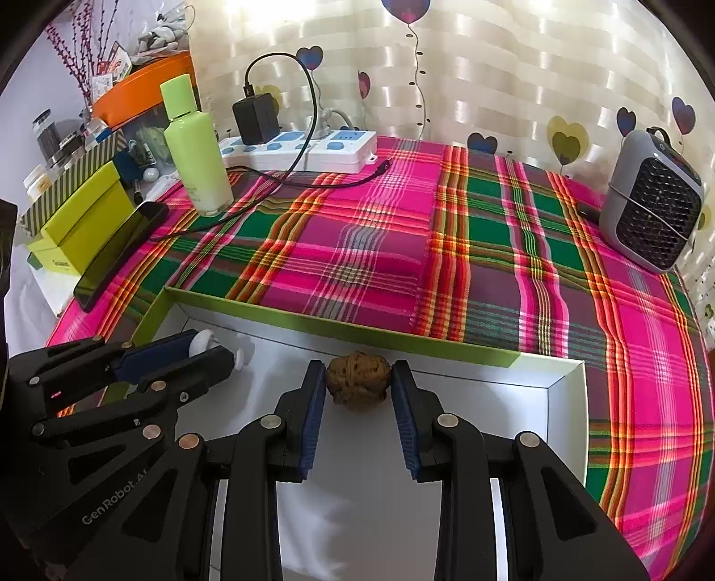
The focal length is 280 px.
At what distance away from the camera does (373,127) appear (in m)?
0.355

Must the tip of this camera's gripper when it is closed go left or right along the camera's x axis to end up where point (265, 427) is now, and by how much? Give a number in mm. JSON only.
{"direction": "left", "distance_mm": 29}

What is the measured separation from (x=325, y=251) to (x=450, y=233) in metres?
0.099

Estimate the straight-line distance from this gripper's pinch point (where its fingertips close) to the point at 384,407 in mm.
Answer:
22

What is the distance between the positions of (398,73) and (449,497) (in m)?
0.421

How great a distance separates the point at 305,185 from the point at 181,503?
0.259 m

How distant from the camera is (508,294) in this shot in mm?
164

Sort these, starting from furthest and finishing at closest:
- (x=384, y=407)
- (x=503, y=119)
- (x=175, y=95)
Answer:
1. (x=503, y=119)
2. (x=175, y=95)
3. (x=384, y=407)

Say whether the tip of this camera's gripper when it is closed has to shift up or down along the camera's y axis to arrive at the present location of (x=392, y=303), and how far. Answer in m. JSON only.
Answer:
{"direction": "up", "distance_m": 0.035}

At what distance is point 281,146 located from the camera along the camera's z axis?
0.939 ft

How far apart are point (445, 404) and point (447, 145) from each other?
13.46 inches

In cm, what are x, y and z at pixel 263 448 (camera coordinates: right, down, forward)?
(-2.6, 4.2, 6.7)

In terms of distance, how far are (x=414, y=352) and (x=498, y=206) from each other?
187 mm

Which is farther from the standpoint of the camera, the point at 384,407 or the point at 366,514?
the point at 384,407

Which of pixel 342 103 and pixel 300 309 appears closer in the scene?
pixel 300 309

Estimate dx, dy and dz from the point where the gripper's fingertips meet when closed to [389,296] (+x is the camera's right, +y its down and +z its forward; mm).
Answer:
(20, -39, 43)

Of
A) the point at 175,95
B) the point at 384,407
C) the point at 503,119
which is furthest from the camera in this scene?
the point at 503,119

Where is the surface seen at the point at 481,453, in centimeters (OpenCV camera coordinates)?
(3.5, 4.2, 6.1)

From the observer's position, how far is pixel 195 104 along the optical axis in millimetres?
173

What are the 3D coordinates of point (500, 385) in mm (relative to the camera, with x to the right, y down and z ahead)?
(78, 46, 128)

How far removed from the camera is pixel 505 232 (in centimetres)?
20.3

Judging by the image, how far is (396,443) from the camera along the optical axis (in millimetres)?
118

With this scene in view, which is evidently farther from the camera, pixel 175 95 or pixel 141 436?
pixel 175 95

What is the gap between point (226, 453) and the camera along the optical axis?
6.7cm

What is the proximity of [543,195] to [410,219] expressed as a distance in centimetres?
17.5

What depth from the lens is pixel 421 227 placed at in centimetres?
21.0

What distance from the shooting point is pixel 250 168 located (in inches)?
11.82
